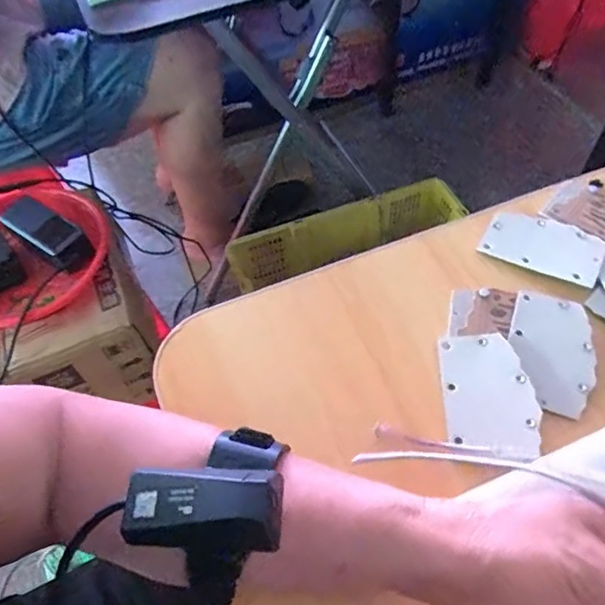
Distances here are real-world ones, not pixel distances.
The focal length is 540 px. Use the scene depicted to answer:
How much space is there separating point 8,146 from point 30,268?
0.758ft

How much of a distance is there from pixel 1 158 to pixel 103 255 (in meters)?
0.286

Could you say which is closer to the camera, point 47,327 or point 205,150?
point 47,327

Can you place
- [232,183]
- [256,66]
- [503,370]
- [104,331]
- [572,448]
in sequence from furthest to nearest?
[232,183], [256,66], [104,331], [503,370], [572,448]

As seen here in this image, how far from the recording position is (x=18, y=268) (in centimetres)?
72.7

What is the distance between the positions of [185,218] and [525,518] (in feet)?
4.180

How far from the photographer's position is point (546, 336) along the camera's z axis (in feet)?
1.217

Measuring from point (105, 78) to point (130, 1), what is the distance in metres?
0.140

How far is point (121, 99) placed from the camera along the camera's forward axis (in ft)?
2.929

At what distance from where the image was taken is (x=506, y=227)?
1.422 ft

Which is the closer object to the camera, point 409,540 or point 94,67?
point 409,540

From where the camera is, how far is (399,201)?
1.133 meters

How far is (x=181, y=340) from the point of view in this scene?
15.50 inches

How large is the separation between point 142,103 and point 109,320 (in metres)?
0.439

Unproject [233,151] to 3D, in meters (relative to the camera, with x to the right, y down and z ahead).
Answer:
(-0.158, -0.347, 1.245)

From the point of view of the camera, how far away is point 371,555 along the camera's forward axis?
25.2 cm

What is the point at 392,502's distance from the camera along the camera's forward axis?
10.11 inches

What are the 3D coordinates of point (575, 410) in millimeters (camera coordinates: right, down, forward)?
(172, 68, 343)

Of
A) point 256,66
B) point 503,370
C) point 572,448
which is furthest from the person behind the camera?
point 256,66

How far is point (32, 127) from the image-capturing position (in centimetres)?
81.5

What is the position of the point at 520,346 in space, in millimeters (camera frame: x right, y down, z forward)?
(147, 30, 369)

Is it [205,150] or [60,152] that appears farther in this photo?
[205,150]

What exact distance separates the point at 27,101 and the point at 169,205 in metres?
0.663
